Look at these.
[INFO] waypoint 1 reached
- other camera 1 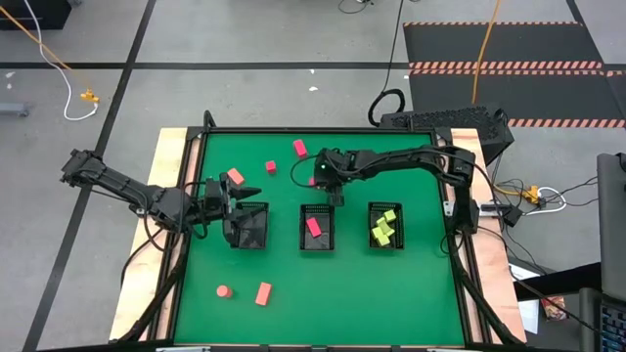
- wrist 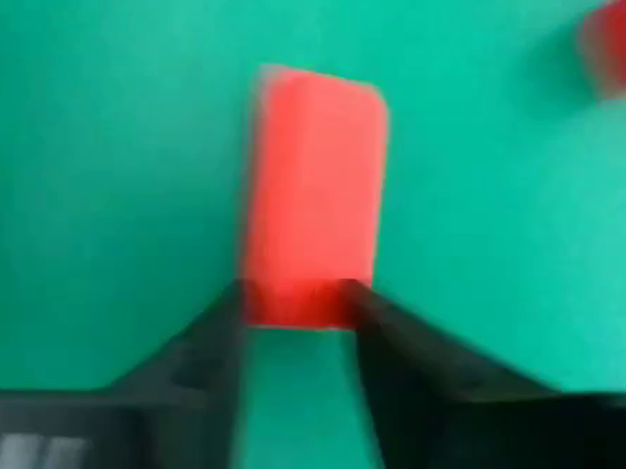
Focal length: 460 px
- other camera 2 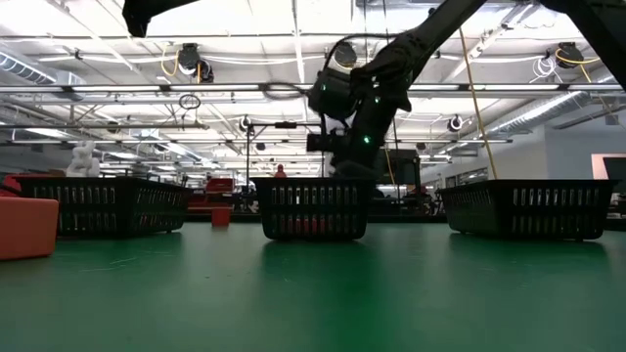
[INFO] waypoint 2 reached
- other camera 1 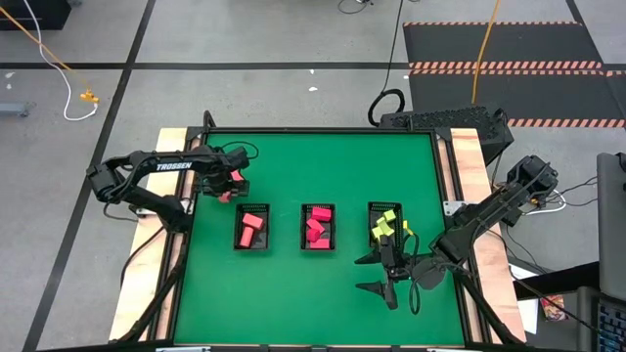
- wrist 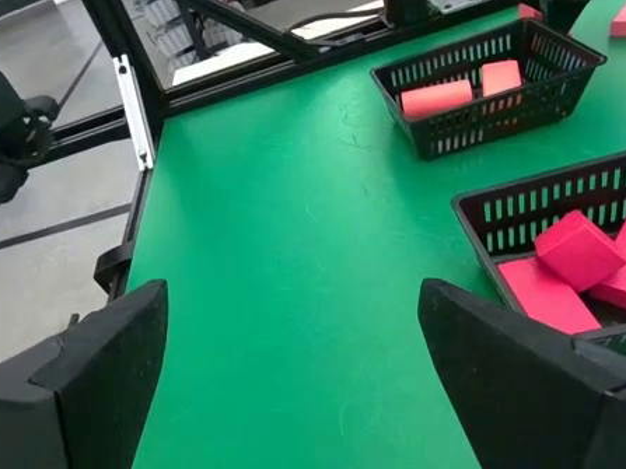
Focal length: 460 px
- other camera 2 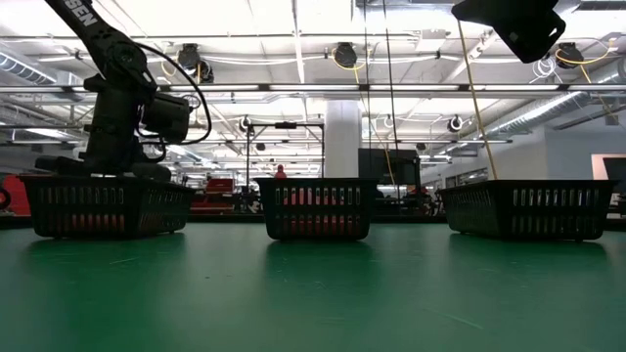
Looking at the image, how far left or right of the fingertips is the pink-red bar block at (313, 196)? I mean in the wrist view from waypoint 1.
right by 0.5 centimeters
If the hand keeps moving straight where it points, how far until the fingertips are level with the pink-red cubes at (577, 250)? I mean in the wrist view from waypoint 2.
about 12.6 centimeters
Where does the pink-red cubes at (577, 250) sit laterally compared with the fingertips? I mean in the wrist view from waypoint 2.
right by 16.7 centimeters
